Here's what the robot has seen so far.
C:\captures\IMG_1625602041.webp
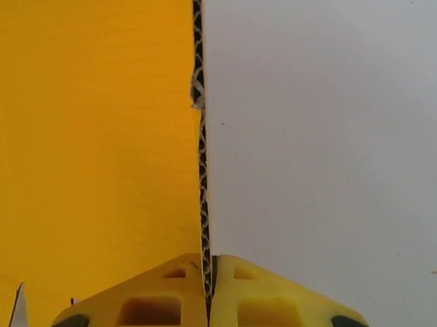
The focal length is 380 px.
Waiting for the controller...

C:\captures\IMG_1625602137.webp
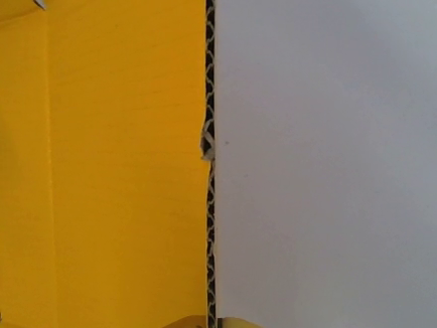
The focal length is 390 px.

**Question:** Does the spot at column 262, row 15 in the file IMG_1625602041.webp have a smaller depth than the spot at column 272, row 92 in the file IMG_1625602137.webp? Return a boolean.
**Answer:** False

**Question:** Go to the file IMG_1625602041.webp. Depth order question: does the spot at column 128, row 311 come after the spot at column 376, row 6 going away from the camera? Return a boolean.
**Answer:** False

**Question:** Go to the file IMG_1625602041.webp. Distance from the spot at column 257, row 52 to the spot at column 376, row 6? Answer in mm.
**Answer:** ~123 millimetres.

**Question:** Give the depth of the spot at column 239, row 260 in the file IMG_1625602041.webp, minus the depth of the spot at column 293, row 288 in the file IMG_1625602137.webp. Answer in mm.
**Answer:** -129 millimetres.

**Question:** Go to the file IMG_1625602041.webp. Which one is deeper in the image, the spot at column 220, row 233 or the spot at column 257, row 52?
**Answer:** The spot at column 257, row 52.

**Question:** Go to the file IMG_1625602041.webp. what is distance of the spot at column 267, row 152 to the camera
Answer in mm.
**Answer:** ~265 millimetres.

